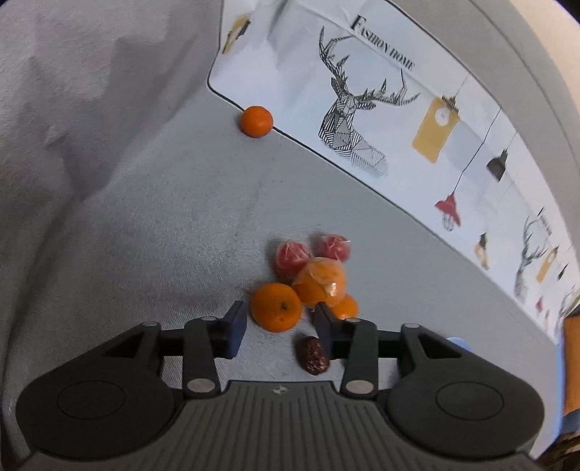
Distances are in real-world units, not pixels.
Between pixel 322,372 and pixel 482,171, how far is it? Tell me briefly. Looks like 47.5 cm.
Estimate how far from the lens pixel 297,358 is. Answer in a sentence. The camera is 20.3 cm from pixel 297,358.
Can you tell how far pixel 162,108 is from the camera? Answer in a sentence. I'd say 21.3 cm.
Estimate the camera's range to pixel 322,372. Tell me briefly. 19.6 cm.
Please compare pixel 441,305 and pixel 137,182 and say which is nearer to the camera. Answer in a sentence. Pixel 137,182 is closest.
